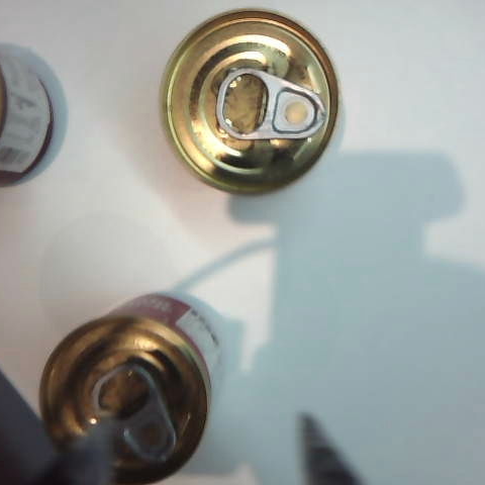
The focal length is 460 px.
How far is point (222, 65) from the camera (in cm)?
14.0
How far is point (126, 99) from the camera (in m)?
0.178
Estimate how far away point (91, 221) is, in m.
0.183
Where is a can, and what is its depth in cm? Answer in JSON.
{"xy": [250, 88], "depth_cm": 14.1}
